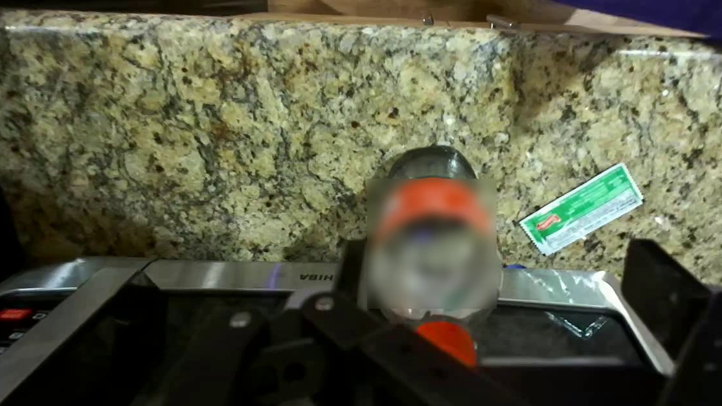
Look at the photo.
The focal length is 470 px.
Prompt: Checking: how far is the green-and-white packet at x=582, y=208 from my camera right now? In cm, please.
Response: 39.9 centimeters

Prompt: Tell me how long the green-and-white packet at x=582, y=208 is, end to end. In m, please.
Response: 0.096 meters

